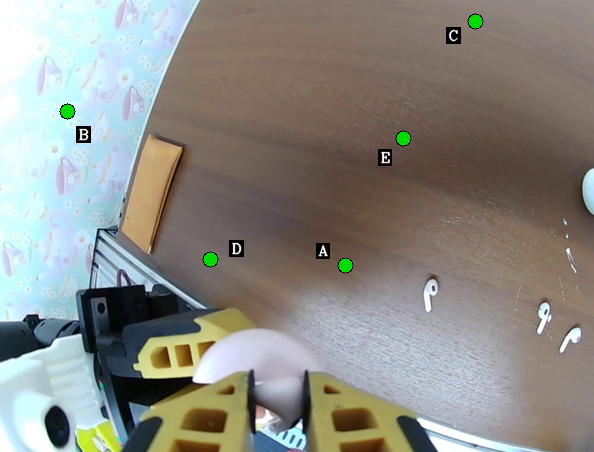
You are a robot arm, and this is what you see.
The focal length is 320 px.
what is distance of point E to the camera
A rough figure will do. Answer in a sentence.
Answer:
It's about 297 millimeters away.
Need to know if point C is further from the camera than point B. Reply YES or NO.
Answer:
NO
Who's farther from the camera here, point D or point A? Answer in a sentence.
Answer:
It would be point D.
